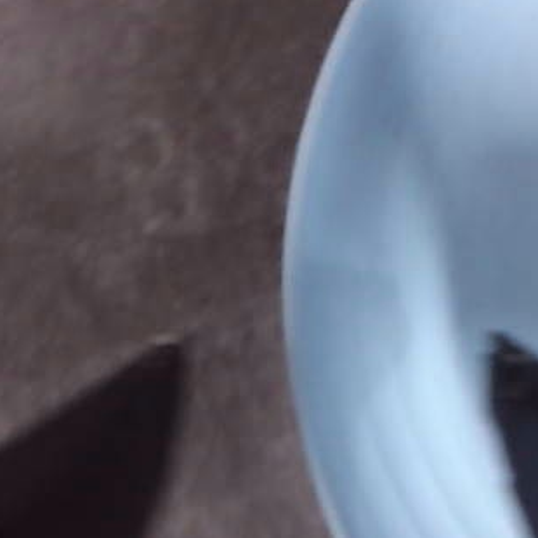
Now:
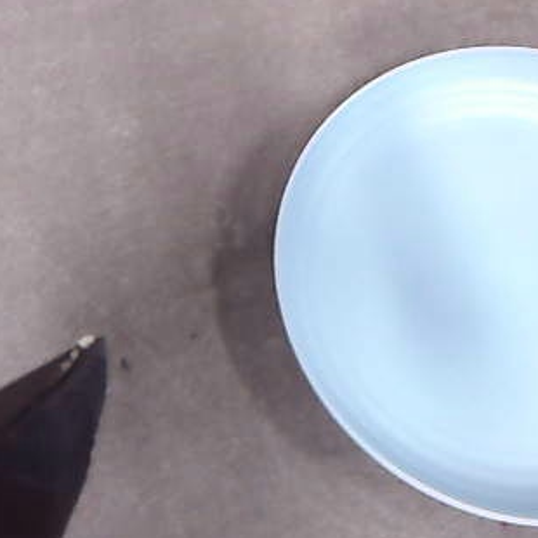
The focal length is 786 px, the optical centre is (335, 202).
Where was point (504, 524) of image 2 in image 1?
out of view
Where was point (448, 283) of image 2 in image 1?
out of view
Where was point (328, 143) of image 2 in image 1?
out of view
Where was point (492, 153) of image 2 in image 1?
out of view
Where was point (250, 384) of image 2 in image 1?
out of view
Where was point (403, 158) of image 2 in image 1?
out of view
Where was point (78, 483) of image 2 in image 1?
on the gripper
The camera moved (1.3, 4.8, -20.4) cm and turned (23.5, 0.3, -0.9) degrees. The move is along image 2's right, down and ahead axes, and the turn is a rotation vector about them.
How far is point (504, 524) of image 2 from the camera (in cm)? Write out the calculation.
In image 1: out of view, so can't triangulate
Depth by eye ≈ 30.1 cm
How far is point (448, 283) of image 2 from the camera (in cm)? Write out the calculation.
In image 1: out of view, so can't triangulate
Depth by eye ≈ 33.6 cm
